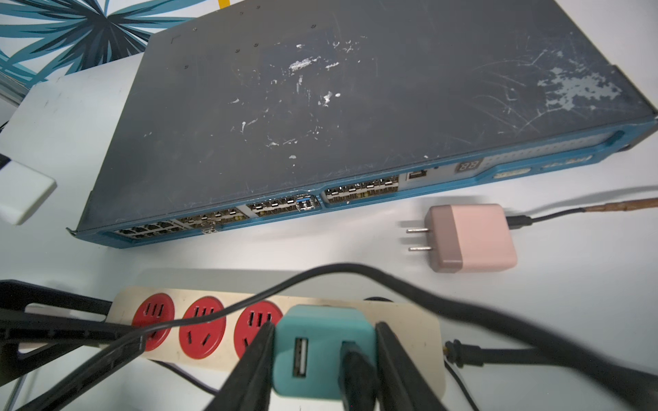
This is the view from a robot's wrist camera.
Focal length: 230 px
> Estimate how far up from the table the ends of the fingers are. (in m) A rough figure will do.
0.08
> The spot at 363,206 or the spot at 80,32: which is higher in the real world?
spot at 80,32
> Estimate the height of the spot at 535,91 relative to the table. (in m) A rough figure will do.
0.04
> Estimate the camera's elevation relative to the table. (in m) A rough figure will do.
0.19
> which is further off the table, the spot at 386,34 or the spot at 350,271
spot at 386,34
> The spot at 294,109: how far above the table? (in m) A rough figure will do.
0.04
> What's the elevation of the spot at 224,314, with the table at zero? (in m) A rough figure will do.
0.03
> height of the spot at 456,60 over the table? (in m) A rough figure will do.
0.04
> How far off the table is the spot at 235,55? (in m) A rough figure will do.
0.04
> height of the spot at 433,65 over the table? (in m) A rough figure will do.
0.04
